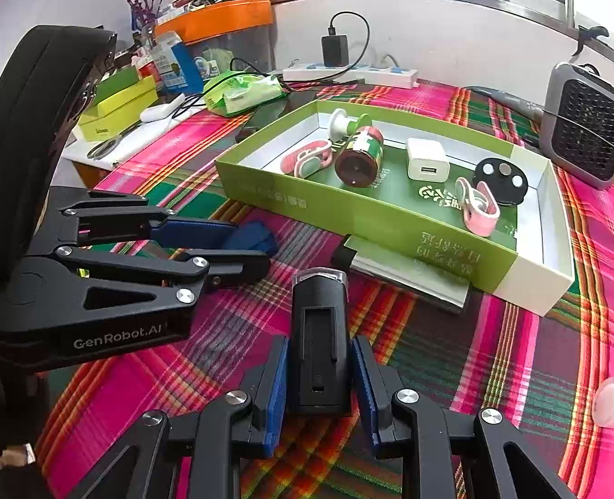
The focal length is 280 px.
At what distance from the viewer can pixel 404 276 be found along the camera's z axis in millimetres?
140

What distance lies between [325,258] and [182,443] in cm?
12.6

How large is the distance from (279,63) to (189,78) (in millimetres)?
239

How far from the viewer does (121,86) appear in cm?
42.9

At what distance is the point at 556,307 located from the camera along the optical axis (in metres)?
0.12

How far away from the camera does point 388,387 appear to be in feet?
0.26

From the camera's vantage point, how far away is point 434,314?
132mm

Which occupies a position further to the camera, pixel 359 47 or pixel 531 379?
pixel 359 47

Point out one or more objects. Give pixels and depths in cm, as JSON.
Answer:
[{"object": "green box", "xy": [365, 222], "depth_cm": 15.2}, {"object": "plaid tablecloth", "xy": [524, 359], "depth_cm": 10.4}, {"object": "black bike light", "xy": [318, 336], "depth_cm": 10.8}]

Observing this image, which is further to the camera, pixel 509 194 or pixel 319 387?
pixel 509 194

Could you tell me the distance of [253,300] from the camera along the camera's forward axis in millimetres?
152

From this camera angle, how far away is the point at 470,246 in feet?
0.40

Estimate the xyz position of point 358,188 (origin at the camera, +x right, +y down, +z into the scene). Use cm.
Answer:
(3.8, -4.6, 20.4)

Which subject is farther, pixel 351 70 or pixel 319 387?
pixel 351 70

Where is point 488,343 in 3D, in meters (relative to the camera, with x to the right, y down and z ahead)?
(0.092, 0.046, 0.115)

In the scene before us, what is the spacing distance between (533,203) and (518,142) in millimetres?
127

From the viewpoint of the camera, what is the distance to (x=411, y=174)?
204 millimetres

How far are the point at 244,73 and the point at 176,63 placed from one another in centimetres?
28.5
